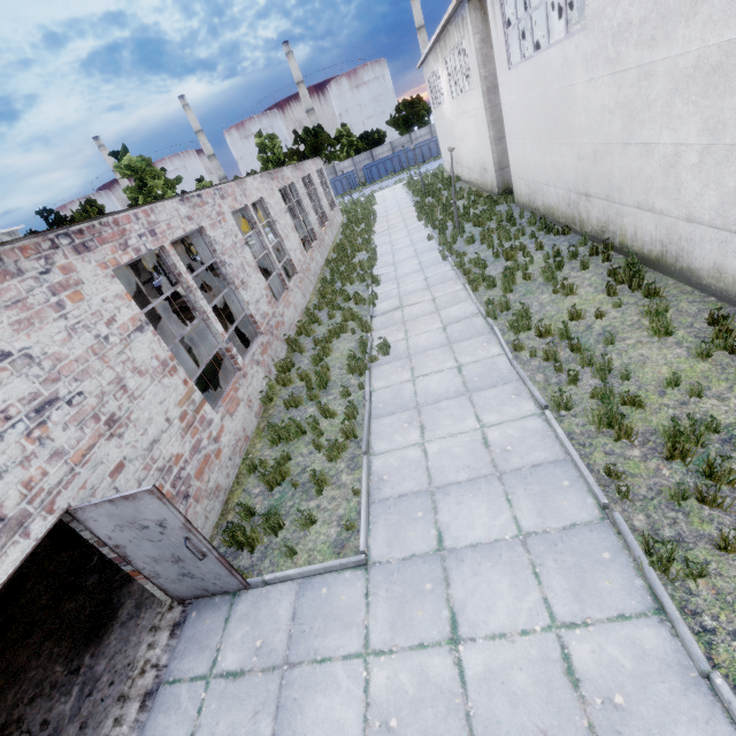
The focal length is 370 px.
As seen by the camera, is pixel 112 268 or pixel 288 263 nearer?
pixel 112 268

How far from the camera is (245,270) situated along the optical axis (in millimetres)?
10664

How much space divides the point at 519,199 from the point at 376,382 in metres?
12.3

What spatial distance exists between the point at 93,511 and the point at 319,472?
11.0 ft

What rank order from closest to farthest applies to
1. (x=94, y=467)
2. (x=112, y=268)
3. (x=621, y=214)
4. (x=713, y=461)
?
(x=713, y=461) → (x=94, y=467) → (x=112, y=268) → (x=621, y=214)

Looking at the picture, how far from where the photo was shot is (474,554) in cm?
453

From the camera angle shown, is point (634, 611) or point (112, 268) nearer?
point (634, 611)

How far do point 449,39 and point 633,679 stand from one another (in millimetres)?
25498

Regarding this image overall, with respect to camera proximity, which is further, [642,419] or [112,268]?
[112,268]

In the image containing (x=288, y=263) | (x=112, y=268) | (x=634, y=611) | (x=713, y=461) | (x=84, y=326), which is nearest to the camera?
(x=634, y=611)

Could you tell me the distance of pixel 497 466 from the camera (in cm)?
547

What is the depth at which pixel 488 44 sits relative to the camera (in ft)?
51.3

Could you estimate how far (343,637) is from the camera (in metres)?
4.27

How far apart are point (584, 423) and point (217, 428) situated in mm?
6551

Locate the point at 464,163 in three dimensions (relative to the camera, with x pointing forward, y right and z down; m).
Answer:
(24.33, 6.35, -13.49)

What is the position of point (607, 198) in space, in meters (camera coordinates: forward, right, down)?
(9.30, 6.06, -4.29)

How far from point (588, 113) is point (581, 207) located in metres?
2.46

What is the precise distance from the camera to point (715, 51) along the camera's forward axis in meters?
5.46

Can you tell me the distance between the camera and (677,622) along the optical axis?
3275 millimetres

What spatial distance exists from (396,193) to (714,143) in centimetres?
3033

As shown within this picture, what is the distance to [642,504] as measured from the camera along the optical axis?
433 centimetres

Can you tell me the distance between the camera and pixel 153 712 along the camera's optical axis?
4.32 metres

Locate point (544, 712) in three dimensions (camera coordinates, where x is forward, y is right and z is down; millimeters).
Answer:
(3209, 1539, 3003)
